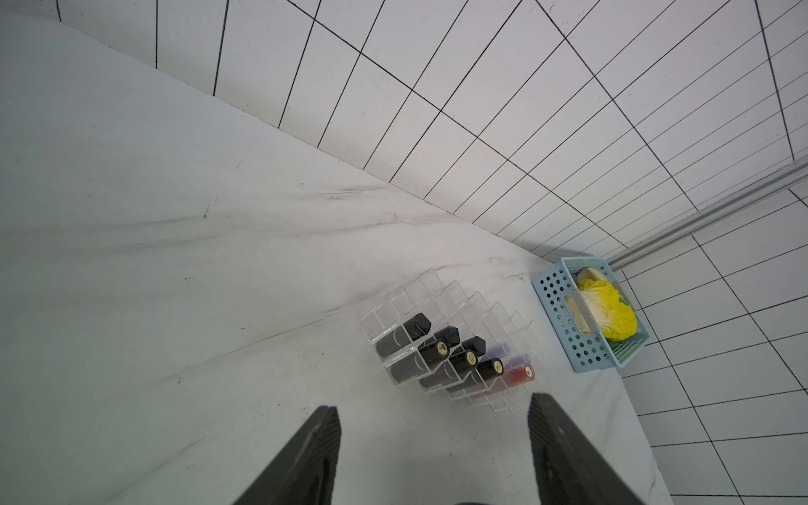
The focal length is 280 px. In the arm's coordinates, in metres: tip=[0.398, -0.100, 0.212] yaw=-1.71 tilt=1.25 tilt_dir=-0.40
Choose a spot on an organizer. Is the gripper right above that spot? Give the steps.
Organizer: at (413, 341)
Going straight down, the gripper lands at: (263, 466)
Offset right in the picture: about 0.098 m
Offset up in the picture: about 0.098 m
Picture right, in the arm's axes = (cos(yaw), sin(yaw)) = (cos(-1.71), sin(-1.71)) = (-0.139, -0.990)
Picture up, in the arm's axes = (-sin(yaw), cos(yaw)) = (0.990, -0.139)
Move = offset right * picture right + offset up * picture up = 0.098 * (-0.139, -0.990) + 0.098 * (0.990, -0.139) = (0.083, -0.111) m
New position = tip + move = (0.398, -0.100) + (0.083, -0.111) = (0.481, -0.211) m
Length of the move = sqrt(0.083^2 + (-0.111)^2) = 0.139 m
Lined up (within 0.02 m)? 0.139 >= 0.02, so no
